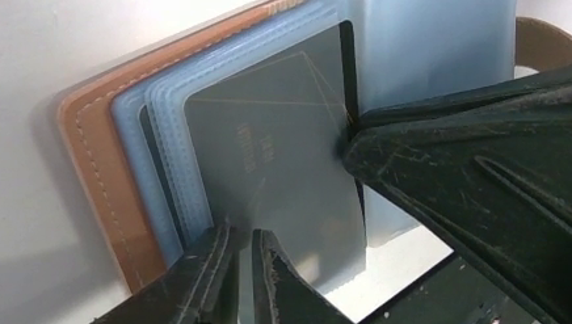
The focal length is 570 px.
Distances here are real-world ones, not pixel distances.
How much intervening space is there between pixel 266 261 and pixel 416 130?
62 mm

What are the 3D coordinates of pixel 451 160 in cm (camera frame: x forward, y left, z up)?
(15.4, -4.4, 0.0)

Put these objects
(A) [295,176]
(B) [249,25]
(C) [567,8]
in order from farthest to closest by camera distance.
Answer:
(C) [567,8], (A) [295,176], (B) [249,25]

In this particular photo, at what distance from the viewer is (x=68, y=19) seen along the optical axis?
11.4cm

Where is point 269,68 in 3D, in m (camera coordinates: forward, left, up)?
(0.143, 0.004, 0.023)

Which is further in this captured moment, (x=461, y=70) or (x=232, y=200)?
(x=461, y=70)

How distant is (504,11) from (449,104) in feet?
0.160

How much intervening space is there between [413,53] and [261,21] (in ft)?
0.181

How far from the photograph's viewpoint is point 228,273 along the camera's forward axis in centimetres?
12.8

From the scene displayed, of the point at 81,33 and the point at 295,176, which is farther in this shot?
the point at 295,176

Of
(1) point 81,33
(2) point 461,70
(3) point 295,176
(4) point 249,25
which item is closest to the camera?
(1) point 81,33

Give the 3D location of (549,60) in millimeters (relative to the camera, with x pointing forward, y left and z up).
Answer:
(211, -95, 37)

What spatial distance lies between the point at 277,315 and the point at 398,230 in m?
0.144

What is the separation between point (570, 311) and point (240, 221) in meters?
0.091

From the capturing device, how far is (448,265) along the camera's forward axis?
282 millimetres

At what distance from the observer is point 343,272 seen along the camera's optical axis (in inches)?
7.71

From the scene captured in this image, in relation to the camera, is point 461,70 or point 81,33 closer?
point 81,33

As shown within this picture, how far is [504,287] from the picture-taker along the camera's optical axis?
0.515ft

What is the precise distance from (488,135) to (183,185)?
79 millimetres

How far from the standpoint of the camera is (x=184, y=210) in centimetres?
14.3

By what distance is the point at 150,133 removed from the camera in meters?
0.131

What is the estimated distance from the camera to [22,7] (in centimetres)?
10.8

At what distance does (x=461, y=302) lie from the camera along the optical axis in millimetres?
307
